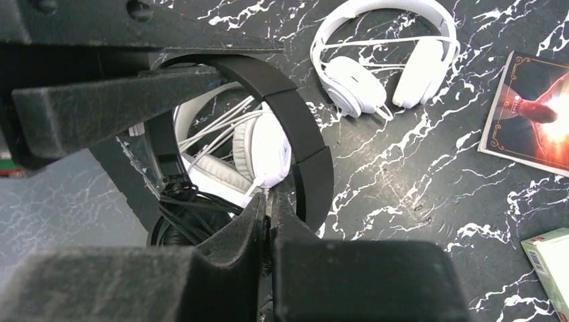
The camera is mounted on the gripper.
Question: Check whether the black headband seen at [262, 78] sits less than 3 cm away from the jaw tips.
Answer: No

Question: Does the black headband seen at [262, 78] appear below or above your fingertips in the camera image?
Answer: The black headband seen at [262, 78] appears above the fingertips in the camera image.

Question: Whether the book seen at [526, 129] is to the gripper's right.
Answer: Yes

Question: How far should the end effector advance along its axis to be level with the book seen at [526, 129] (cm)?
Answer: The book seen at [526, 129] is 19.6 cm ahead.

